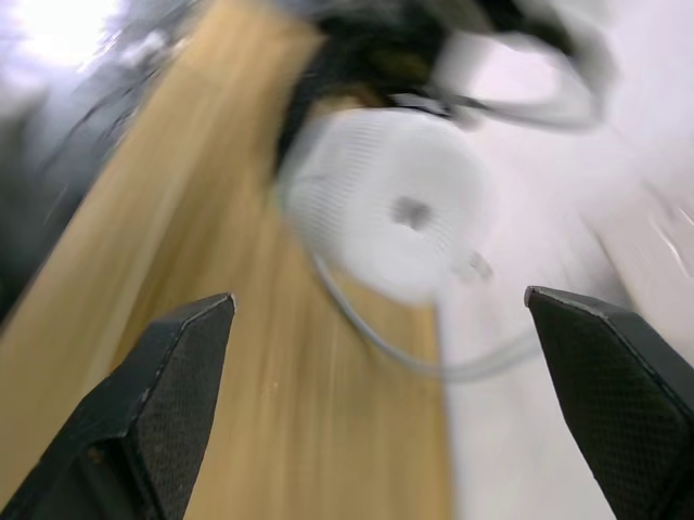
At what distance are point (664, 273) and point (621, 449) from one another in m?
0.17

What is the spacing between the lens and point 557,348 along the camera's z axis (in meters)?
0.09

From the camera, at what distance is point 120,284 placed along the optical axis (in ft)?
0.86

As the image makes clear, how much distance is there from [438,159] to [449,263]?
0.03 metres

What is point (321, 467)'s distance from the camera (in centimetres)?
26.2

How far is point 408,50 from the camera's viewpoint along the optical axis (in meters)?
0.17

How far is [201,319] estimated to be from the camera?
82 mm

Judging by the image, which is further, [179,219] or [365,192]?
[179,219]

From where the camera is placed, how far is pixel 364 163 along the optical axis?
12.9 centimetres

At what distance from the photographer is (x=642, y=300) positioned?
206 mm

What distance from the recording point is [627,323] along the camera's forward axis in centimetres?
7.4

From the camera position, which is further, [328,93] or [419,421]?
[419,421]

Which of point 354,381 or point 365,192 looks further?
point 354,381

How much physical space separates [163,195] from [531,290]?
0.28 meters

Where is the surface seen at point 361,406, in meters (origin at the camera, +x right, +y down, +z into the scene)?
(0.010, 0.102, 0.299)

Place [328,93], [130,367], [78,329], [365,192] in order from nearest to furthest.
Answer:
[130,367]
[365,192]
[328,93]
[78,329]

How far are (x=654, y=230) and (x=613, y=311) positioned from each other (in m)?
0.17

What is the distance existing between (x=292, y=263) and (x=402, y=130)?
0.22 metres

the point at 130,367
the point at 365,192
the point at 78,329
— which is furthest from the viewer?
the point at 78,329

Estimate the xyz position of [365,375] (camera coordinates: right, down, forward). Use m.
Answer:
(0.014, 0.084, 0.315)

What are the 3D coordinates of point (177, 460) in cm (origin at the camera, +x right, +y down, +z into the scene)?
(-2.8, 3.2, 6.9)

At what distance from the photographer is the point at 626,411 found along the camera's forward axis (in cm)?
6.8

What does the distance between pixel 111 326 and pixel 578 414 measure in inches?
9.65
